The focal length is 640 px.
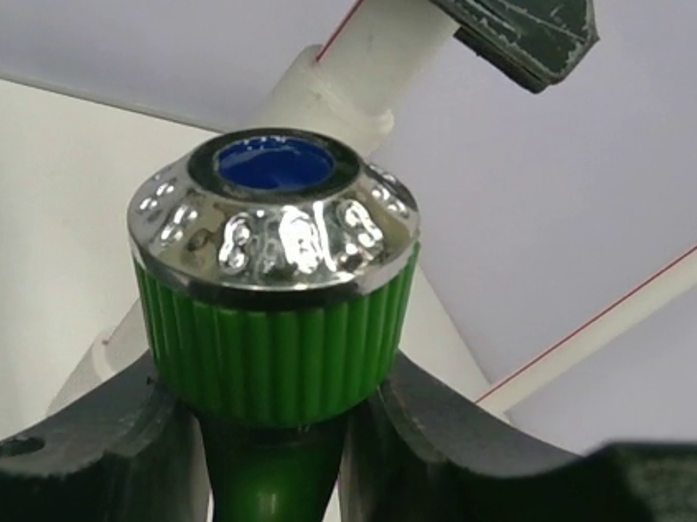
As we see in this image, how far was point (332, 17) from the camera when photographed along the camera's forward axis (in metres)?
0.764

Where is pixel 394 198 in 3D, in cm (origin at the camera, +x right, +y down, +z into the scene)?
(0.6, -0.8, 8.6)

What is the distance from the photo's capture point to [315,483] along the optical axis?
9.7 centimetres

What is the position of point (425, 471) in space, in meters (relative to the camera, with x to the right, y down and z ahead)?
(0.008, 0.022, 0.067)

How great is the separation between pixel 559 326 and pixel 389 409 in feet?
2.226

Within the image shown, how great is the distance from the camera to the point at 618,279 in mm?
691

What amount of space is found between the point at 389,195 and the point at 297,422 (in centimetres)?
3.3

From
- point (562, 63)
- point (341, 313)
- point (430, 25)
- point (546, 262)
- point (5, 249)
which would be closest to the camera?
point (341, 313)

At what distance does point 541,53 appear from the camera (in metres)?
0.135

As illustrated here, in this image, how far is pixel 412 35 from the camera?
0.160 m

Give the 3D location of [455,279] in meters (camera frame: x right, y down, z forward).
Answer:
(0.132, 0.023, 0.827)

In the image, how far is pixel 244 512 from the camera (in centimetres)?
9.4

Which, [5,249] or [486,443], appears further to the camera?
[5,249]

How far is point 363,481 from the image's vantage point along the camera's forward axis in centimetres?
10.6

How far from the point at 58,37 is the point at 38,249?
274mm

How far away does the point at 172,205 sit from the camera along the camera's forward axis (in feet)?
0.255

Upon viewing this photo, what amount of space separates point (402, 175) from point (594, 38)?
2.519 ft

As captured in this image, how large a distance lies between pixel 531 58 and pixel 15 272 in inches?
16.92

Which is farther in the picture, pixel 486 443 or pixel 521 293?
pixel 521 293

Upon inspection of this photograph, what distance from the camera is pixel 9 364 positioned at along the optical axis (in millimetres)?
406

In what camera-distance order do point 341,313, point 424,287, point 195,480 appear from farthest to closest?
point 424,287 → point 195,480 → point 341,313

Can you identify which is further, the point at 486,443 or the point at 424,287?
the point at 424,287
